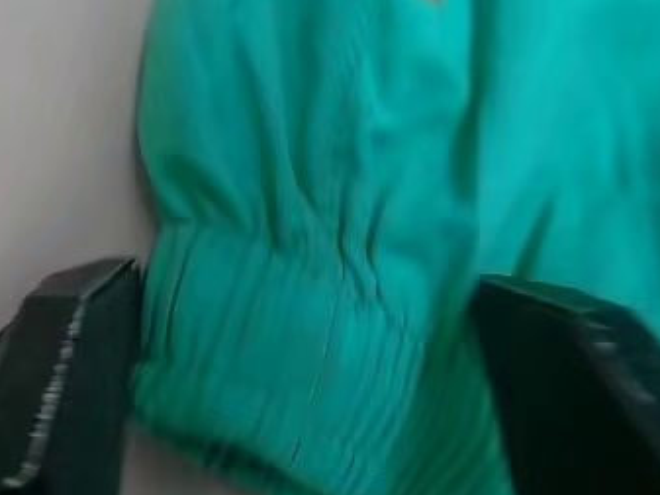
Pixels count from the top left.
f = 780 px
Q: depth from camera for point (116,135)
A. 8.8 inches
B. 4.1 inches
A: B
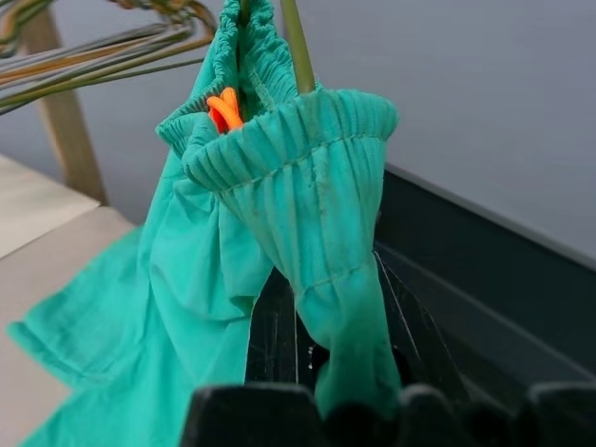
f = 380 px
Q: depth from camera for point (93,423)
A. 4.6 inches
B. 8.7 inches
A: B
